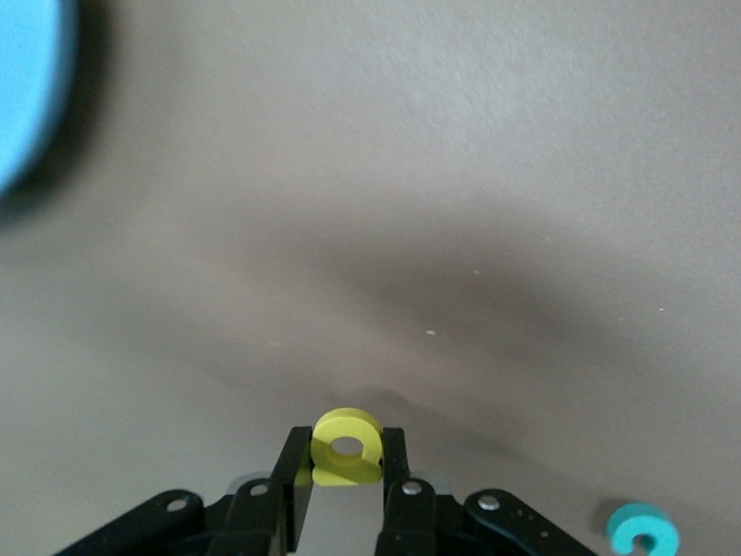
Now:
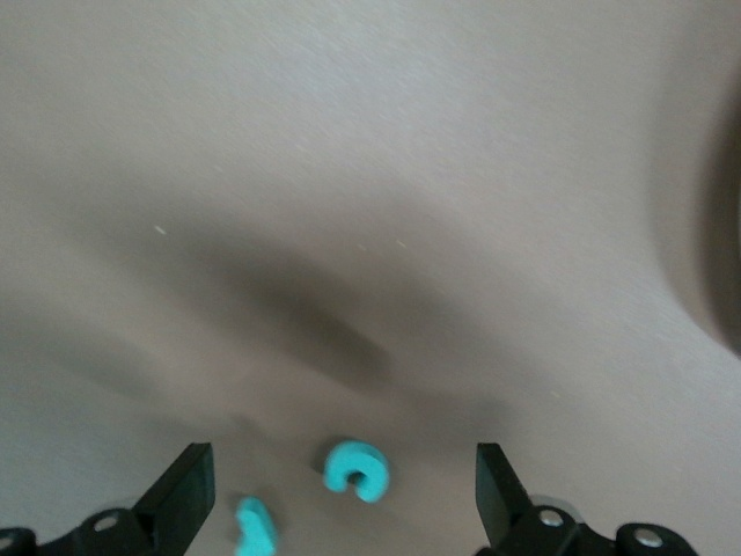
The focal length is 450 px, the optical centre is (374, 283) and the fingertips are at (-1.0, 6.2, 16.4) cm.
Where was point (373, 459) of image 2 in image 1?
[661, 521]
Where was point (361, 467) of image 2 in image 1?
[650, 529]
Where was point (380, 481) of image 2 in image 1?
[674, 545]
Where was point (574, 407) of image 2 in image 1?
out of view
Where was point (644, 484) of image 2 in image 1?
out of view
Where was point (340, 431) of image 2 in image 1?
[618, 493]
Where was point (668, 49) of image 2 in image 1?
out of view
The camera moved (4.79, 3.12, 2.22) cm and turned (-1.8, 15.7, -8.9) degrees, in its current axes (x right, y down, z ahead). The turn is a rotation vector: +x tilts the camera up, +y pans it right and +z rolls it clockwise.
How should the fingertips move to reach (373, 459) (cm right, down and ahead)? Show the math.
Match in image 1: (661, 521)
Lens distortion: small
Corrected for the turn = (661, 521) rotated by (1.8, -15.7, 8.9) degrees = (475, 506)
Parallax in x = 475 − 373 = 102 px
Pixels from centre = 475 − 374 = 101 px
Depth = (focal length × move right − pixels from centre × move ahead) ÷ parallax = (450 × 4.79 − 101 × 2.22) ÷ 102 = (2155.5 − 224.22) ÷ 102 = 1931.28 ÷ 102 = 18.9 cm
Right of the camera = (x − centre x) × depth ÷ focal length = (373 − 374) × 18.9 ÷ 450 = 0.0 cm
Down from the camera = (y − centre y) × depth ÷ focal length = (459 − 283) × 18.9 ÷ 450 = 7.4 cm
From the fingertips = (right, down, depth) − fingertips = (0.0, 7.4, 18.9) − (-1.0, 6.2, 16.4) = (1.0, 1.2, 2.5) cm
Between the fingers? no
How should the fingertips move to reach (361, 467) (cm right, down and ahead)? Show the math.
Match in image 1: (650, 529)
Lens distortion: small
Corrected for the turn = (650, 529) rotated by (1.8, -15.7, 8.9) degrees = (465, 513)
Parallax in x = 465 − 361 = 104 px
Pixels from centre = 465 − 374 = 91 px
Depth = (focal length × move right − pixels from centre × move ahead) ÷ parallax = (450 × 4.79 − 91 × 2.22) ÷ 104 = (2155.5 − 202.02) ÷ 104 = 1953.48 ÷ 104 = 18.8 cm
Right of the camera = (x − centre x) × depth ÷ focal length = (361 − 374) × 18.8 ÷ 450 = -0.5 cm
Down from the camera = (y − centre y) × depth ÷ focal length = (467 − 283) × 18.8 ÷ 450 = 7.7 cm
From the fingertips = (right, down, depth) − fingertips = (-0.5, 7.7, 18.8) − (-1.0, 6.2, 16.4) = (0.5, 1.5, 2.4) cm
Between the fingers? no
